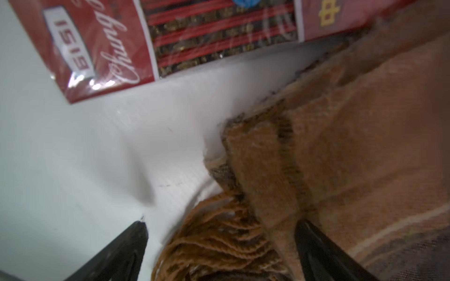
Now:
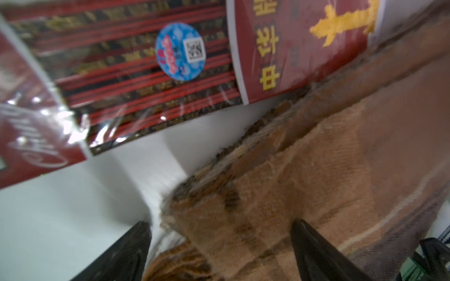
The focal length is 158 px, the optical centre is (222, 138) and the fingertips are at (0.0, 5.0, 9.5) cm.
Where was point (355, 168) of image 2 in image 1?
[421, 128]
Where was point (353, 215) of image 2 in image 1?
[414, 187]
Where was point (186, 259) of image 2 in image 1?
[226, 207]
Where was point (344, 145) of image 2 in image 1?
[409, 98]
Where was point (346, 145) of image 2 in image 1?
[411, 99]
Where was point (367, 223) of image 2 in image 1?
[432, 201]
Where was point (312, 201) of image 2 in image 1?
[368, 156]
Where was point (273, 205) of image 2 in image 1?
[323, 153]
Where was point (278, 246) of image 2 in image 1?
[324, 203]
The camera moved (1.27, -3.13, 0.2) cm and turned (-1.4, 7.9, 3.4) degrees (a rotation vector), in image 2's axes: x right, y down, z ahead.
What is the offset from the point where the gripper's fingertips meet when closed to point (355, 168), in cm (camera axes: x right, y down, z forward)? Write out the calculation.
In image 1: (421, 128)
Lens distortion: small
With the camera's turn undone = (421, 128) rotated by (1.4, -7.9, -3.4) degrees = (372, 116)
Parallax in y = 116 - 168 = -52 px
Pixels from centre = 116 - 138 = -22 px
Depth = (focal length * move down - pixels from centre * move ahead) / parallax = (158 * (-3.13) - (-22) * 0.2) / (-52) = (-494.54 - (-4.4)) / (-52) = -490.14 / (-52) = 9.4 cm
Right of the camera = (x - centre x) * depth / focal length = (355 - 222) * 9.4 / 158 = 7.9 cm
Down from the camera = (y - centre y) * depth / focal length = (168 - 138) * 9.4 / 158 = 1.8 cm
From the fingertips = (right, down, depth) - fingertips = (7.9, 1.8, 9.4) - (0.0, 5.0, 9.5) = (7.9, -3.2, -0.1) cm
Between the fingers? no
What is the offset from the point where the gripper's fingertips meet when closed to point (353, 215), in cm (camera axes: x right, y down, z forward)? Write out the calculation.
In image 1: (414, 187)
Lens distortion: small
With the camera's turn undone = (414, 187) rotated by (1.4, -7.9, -3.4) degrees = (369, 167)
Parallax in y = 167 - 215 = -48 px
Pixels from centre = 167 - 138 = 29 px
Depth = (focal length * move down - pixels from centre * move ahead) / parallax = (158 * (-3.13) - 29 * 0.2) / (-48) = (-494.54 - 5.8) / (-48) = -500.34 / (-48) = 10.4 cm
Right of the camera: about 8.6 cm
Down from the camera: about 4.7 cm
From the fingertips = (right, down, depth) - fingertips = (8.6, 4.7, 10.4) - (0.0, 5.0, 9.5) = (8.6, -0.3, 0.9) cm
Between the fingers? no
